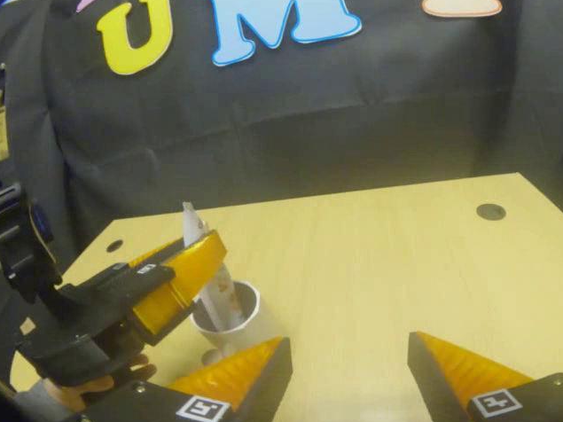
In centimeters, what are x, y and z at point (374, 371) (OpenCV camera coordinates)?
(8.6, 19.2, 24.5)

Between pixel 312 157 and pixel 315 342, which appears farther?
pixel 312 157

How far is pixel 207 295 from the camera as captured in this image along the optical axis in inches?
9.79

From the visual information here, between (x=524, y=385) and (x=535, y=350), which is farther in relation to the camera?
(x=535, y=350)

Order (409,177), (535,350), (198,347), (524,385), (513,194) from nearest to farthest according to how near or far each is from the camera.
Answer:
(524,385)
(535,350)
(198,347)
(513,194)
(409,177)

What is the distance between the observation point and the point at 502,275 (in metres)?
0.28

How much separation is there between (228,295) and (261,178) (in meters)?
0.48

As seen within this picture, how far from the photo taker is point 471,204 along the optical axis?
43.4 centimetres

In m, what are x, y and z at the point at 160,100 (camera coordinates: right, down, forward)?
(-0.354, -0.336, 0.694)

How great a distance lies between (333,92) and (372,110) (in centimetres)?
9.4

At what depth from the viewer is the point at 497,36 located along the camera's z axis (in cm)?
34.6

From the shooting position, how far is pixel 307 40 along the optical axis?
20.15 inches

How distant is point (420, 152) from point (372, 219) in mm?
213

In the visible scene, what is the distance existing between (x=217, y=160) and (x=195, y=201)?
0.533ft

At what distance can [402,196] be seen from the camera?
52.7 cm

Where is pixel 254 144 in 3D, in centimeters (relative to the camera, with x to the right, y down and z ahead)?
(-6.8, -17.7, 67.0)

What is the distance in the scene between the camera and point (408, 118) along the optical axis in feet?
1.70

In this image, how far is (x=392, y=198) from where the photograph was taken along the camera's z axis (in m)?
0.54

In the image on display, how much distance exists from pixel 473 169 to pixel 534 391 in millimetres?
605

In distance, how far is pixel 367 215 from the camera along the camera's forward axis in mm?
504

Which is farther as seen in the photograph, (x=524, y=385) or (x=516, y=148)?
(x=516, y=148)

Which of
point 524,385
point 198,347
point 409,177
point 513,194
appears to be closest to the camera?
point 524,385

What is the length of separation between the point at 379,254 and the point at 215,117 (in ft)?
1.75
